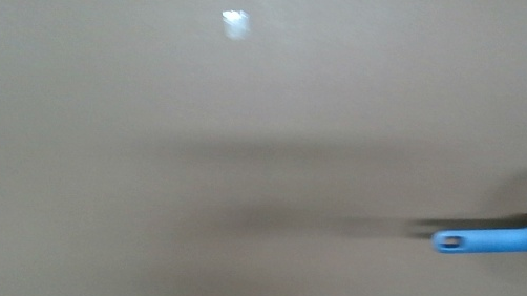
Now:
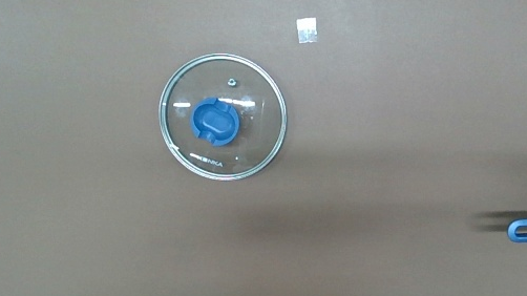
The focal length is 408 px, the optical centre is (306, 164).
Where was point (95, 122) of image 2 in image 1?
[11, 110]
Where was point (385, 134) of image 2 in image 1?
[317, 136]
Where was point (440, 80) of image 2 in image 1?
[374, 82]
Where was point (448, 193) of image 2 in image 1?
[381, 198]
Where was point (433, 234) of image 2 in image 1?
[364, 239]
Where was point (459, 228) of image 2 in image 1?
[391, 234]
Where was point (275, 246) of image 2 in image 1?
[202, 246]
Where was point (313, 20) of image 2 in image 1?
[242, 14]
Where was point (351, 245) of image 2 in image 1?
[280, 247]
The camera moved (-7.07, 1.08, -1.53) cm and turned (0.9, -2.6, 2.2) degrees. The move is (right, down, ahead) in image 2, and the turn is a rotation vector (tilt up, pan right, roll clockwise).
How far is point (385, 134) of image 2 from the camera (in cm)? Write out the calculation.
Same point in image 1: (317, 136)
Lens distortion: small
Corrected for the turn = (317, 136) rotated by (-0.9, 2.6, -2.2) degrees = (335, 142)
Parallax in x = 335 − 385 = -50 px
Pixels from centre = 335 − 306 = 29 px
Depth = (focal length × move right − pixels from centre × move ahead) / parallax = (408 × (-7.07) − 29 × (-1.53)) / (-50) = (-2884.56 − (-44.37)) / (-50) = -2840.19 / (-50) = 56.8 cm
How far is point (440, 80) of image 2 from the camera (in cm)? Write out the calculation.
Same point in image 1: (374, 82)
Lens distortion: small
Corrected for the turn = (374, 82) rotated by (-0.9, 2.6, -2.2) degrees = (390, 85)
Parallax in x = 390 − 440 = -50 px
Pixels from centre = 390 − 306 = 84 px
Depth = (focal length × move right − pixels from centre × move ahead) / parallax = (408 × (-7.07) − 84 × (-1.53)) / (-50) = (-2884.56 − (-128.52)) / (-50) = -2756.04 / (-50) = 55.1 cm
